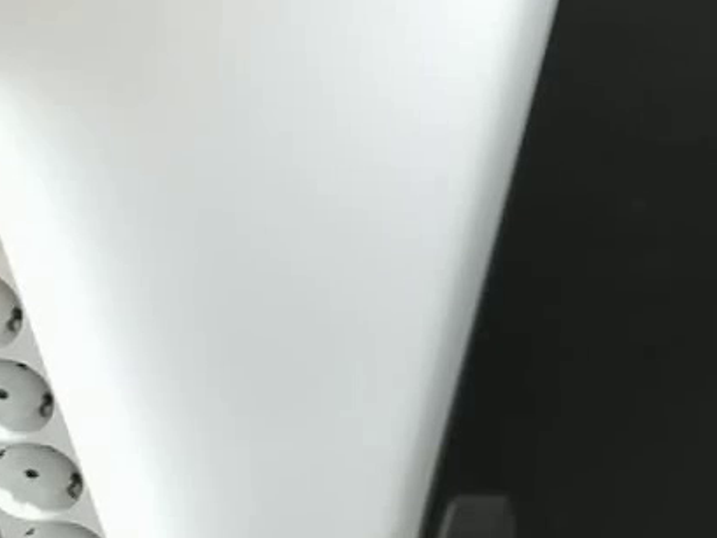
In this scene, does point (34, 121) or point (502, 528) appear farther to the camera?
point (34, 121)

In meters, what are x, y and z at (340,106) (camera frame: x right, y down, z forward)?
(-0.006, -0.069, 0.575)

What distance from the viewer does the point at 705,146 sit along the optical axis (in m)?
0.580

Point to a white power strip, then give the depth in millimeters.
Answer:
(0, 438), 605 millimeters

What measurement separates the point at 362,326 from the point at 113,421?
0.124 metres

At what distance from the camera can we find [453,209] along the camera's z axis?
596mm

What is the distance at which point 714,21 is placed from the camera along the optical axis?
55.7 centimetres

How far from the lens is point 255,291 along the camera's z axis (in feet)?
2.005

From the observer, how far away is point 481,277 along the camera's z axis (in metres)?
0.610

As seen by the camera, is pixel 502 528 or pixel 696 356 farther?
pixel 696 356

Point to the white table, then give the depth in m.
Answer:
(298, 212), 0.596 m

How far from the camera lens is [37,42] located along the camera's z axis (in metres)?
0.563

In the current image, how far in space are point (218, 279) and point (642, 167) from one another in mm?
199

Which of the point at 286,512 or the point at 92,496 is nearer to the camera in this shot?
the point at 92,496

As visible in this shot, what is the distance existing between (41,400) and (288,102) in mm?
171

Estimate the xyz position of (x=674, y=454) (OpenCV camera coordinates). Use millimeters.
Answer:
(162, 96, 648)

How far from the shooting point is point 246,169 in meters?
0.587

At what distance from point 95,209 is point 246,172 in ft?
0.215

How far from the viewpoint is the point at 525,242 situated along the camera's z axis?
23.60 inches
